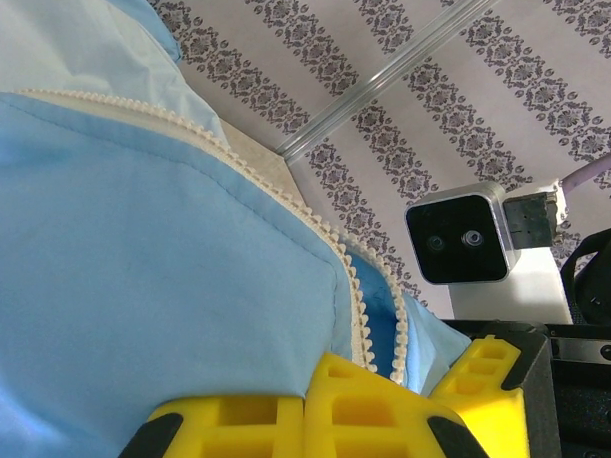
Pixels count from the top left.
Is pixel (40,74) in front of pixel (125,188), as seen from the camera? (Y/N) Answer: N.
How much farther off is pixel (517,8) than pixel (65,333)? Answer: The distance from the camera to pixel (517,8) exceeds that to pixel (65,333) by 65.2 centimeters.
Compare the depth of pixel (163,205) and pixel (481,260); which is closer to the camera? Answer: For pixel (163,205) versus pixel (481,260), closer to the camera is pixel (163,205).
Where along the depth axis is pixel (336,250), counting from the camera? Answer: Along the camera's viewing axis, pixel (336,250) is 8.9 centimeters out.
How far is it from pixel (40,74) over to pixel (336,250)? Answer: The distance from pixel (40,74) to pixel (336,250) is 36.0 centimeters.
